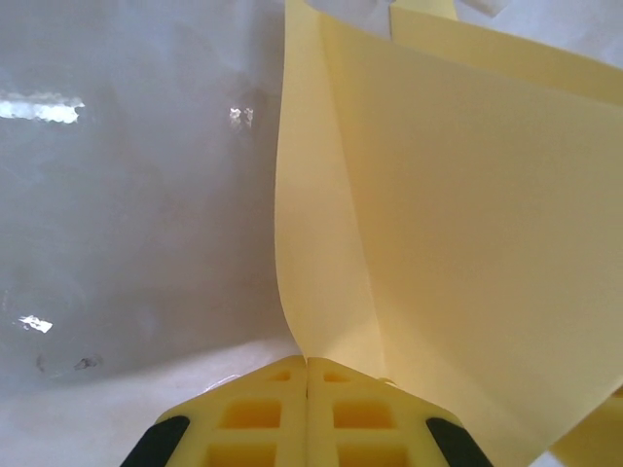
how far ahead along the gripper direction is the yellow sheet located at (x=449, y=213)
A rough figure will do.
9 mm.
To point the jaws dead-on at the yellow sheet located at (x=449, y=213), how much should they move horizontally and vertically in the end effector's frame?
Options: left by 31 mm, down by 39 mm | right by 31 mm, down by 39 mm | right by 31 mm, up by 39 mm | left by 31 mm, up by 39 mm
right by 31 mm, up by 39 mm
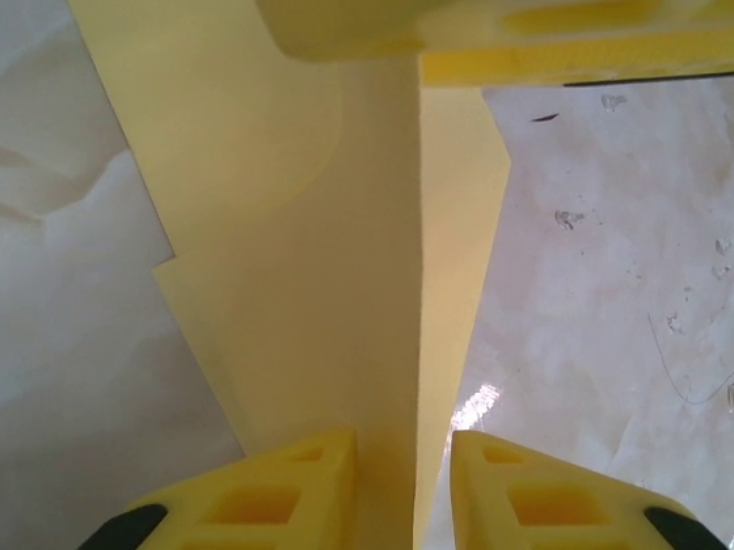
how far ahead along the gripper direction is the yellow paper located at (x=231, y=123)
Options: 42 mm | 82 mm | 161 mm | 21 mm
42 mm
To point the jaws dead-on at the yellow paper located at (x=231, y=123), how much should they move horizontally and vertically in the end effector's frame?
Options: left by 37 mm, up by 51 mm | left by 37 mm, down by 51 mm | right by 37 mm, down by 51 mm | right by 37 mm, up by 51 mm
left by 37 mm, up by 51 mm
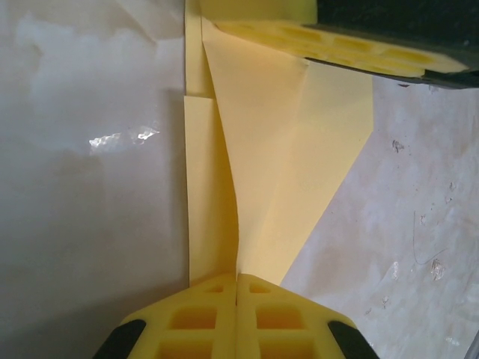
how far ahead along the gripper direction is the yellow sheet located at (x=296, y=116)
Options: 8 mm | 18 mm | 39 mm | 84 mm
39 mm
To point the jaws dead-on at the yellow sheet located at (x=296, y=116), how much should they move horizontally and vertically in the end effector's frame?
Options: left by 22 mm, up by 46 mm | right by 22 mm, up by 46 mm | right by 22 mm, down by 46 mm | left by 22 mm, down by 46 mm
right by 22 mm, up by 46 mm
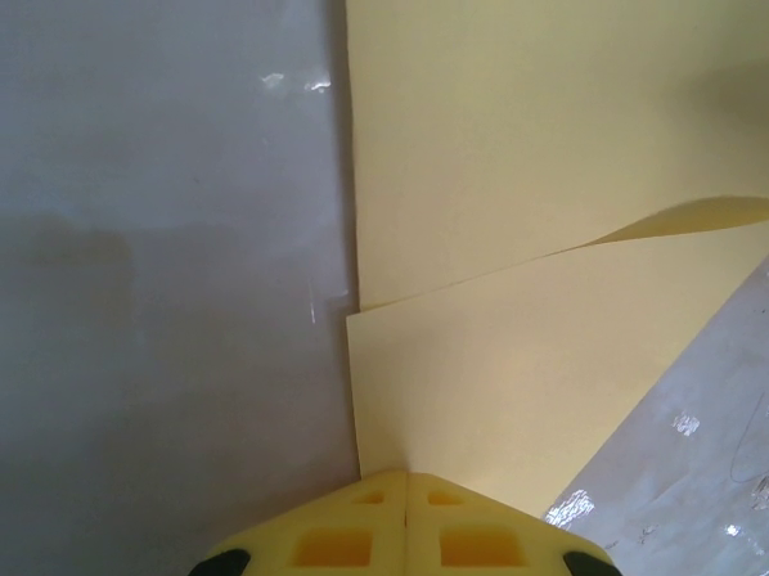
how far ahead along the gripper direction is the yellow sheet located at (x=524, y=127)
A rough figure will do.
12 mm.
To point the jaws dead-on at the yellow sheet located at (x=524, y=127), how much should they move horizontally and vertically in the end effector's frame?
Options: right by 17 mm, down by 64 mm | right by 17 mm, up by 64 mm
right by 17 mm, up by 64 mm
